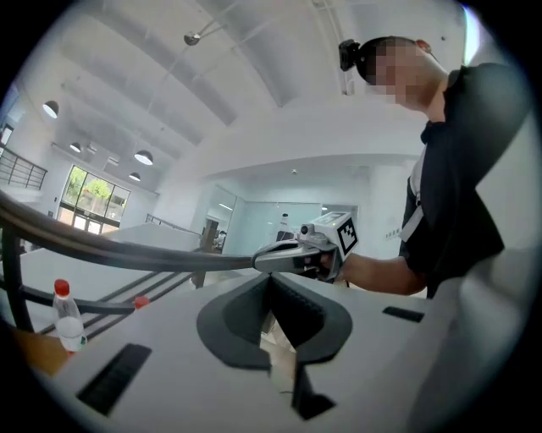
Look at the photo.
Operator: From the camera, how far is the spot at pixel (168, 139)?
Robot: 128 in
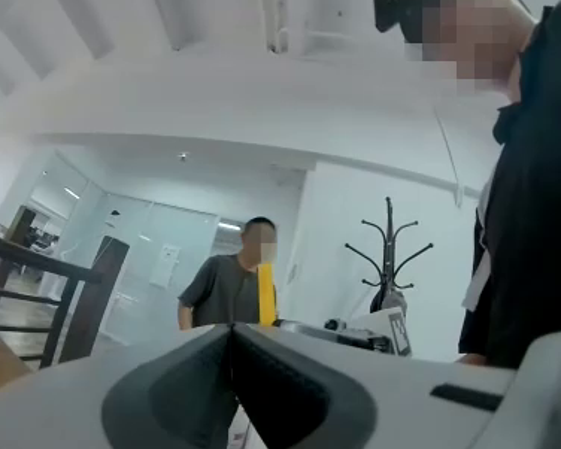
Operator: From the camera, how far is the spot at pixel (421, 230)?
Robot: 54 in
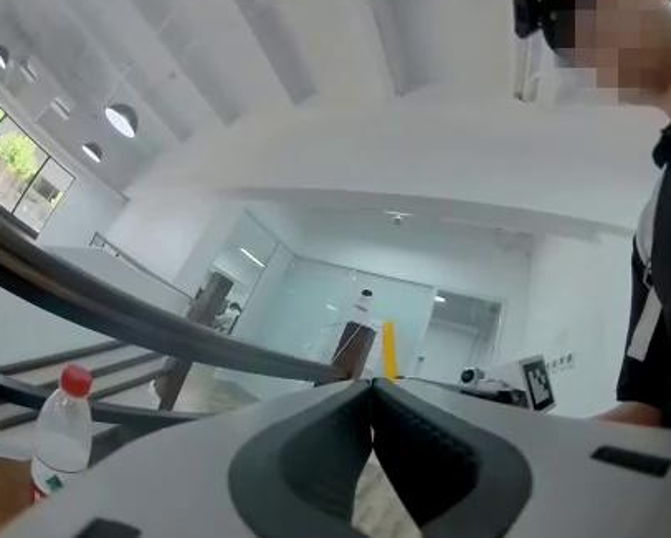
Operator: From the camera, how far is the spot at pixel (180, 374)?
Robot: 72 in
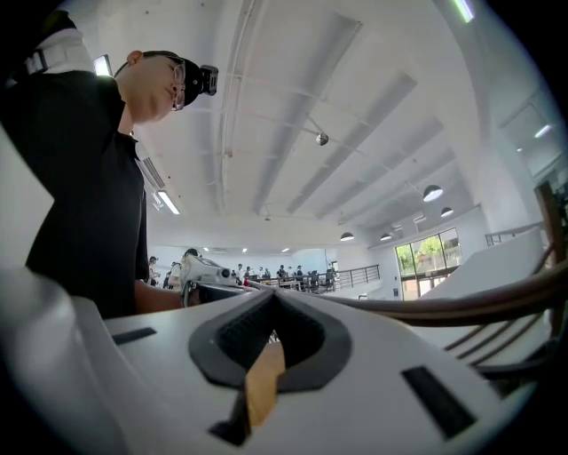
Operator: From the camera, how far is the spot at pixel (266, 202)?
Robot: 181 in
